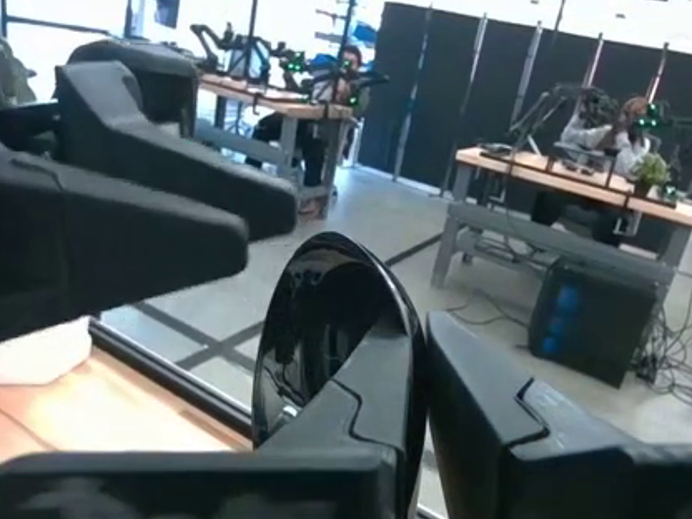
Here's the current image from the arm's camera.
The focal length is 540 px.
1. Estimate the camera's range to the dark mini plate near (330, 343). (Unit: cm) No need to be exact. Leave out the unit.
13
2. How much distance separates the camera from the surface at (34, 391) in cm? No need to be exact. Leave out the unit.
61
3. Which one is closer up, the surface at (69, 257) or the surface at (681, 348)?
surface at (69, 257)
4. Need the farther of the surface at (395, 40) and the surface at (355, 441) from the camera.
surface at (395, 40)
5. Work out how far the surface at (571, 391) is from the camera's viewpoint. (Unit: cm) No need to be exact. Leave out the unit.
245
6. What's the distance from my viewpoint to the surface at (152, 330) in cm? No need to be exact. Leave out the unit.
240
